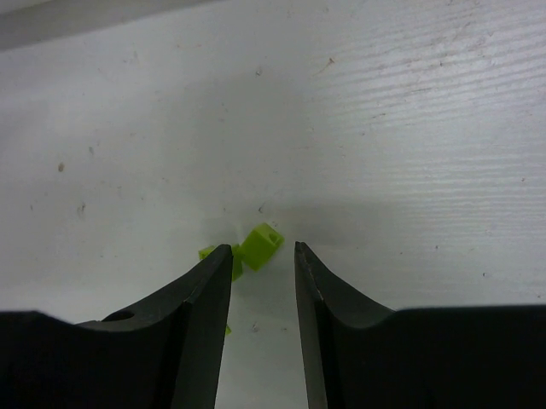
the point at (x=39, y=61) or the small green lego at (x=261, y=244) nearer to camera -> The small green lego at (x=261, y=244) is closest.
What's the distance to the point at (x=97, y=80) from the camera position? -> Roughly 18.0 centimetres from the viewpoint.
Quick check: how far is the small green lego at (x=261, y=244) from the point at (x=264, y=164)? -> It's about 3.8 centimetres.
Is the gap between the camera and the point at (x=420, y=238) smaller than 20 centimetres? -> Yes
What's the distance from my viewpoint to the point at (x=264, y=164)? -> Looks like 15.9 centimetres.
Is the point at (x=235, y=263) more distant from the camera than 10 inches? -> No
